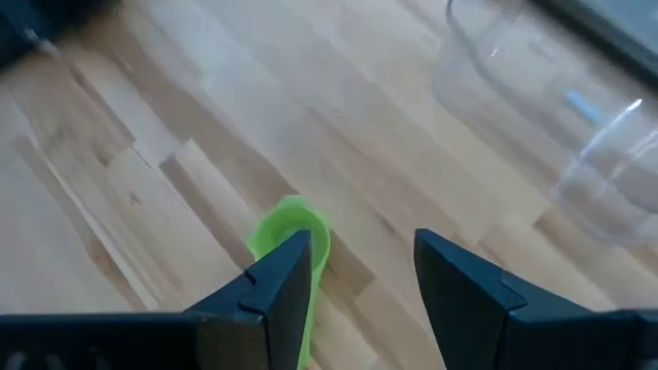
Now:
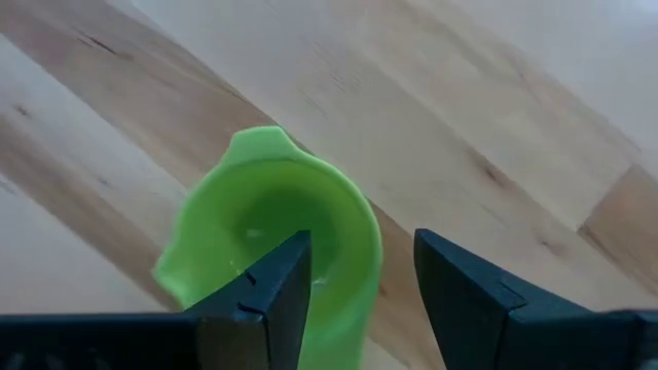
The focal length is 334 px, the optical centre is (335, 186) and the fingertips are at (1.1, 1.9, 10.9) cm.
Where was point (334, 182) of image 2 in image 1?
[321, 220]
